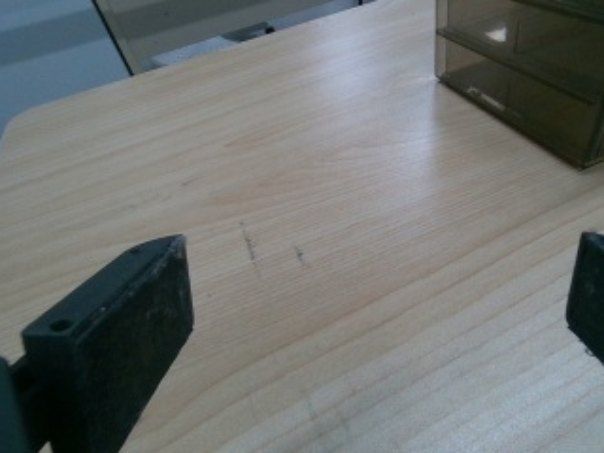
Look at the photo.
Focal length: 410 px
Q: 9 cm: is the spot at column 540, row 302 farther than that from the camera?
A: yes
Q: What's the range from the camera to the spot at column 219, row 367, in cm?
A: 16.0 cm
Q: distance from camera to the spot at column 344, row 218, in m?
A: 0.206 m
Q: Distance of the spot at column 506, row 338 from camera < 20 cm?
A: yes
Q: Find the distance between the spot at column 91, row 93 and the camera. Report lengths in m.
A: 0.389 m
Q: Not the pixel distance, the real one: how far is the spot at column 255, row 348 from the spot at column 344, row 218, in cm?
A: 7.8 cm
